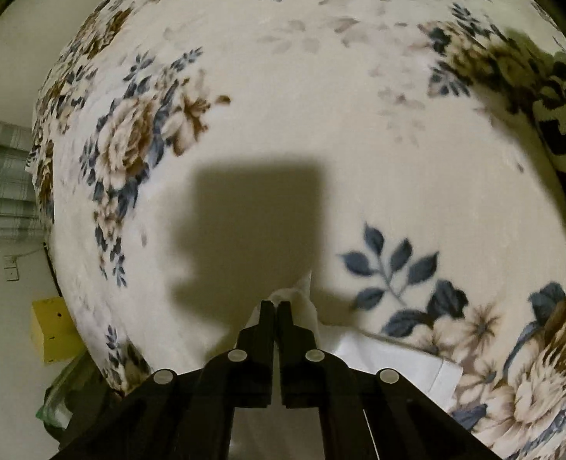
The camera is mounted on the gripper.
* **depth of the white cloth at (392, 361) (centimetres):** 13.8
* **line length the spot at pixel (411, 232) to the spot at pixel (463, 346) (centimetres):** 9.8
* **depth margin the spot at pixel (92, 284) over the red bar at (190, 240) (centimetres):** not in frame
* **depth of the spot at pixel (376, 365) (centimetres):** 14.1
